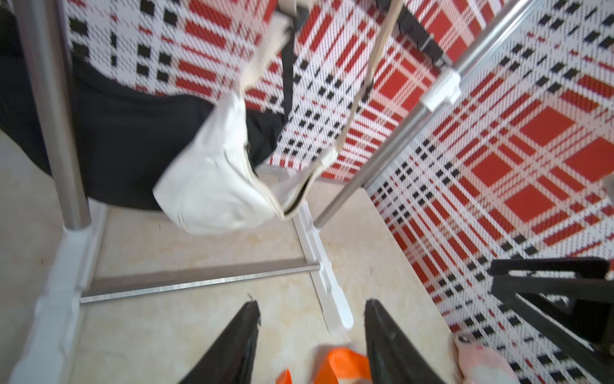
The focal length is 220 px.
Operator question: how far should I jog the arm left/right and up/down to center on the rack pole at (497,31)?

Right: 233 mm, up: 132 mm

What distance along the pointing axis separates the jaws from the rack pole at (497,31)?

259 mm

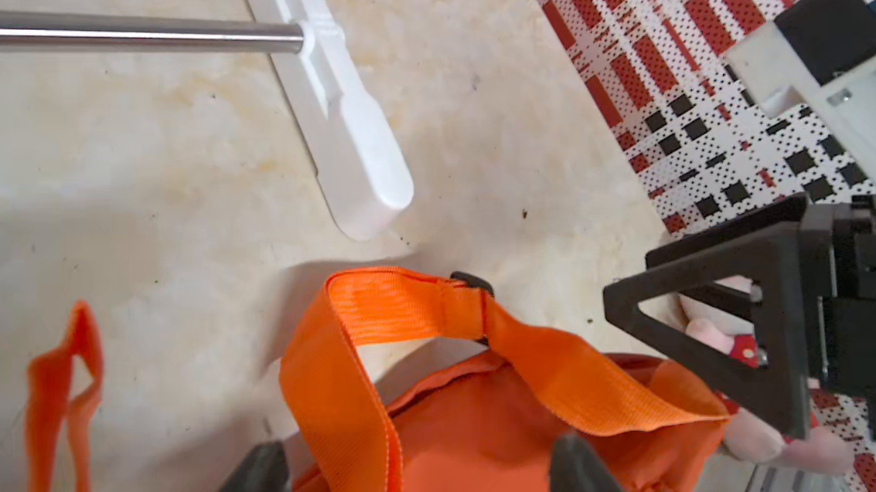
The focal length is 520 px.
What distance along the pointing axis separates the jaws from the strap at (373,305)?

167 mm

